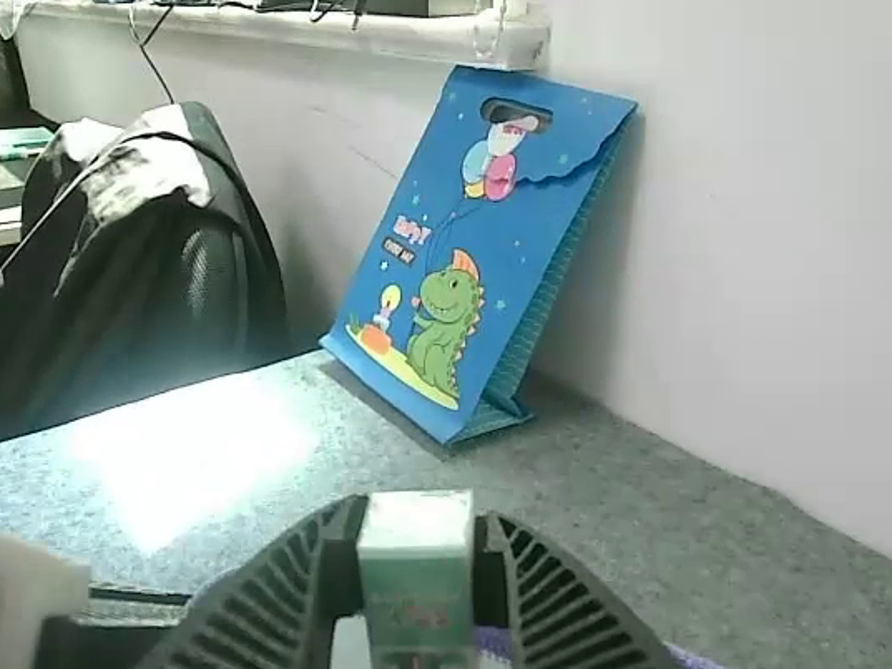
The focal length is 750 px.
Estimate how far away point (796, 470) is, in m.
0.481
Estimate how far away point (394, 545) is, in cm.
11.4
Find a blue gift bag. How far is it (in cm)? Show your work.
Position in the image: (459, 276)
Edges: (411, 419), (529, 77)
Size in pixels = sqrt((529 - 411)^2 + (419 - 77)^2) = 362 px
True size: about 26.5 cm
Distance from the camera = focal length * true size / size in pixels = 750 * 26.5 / 362 = 54.9 cm
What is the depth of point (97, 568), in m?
0.426
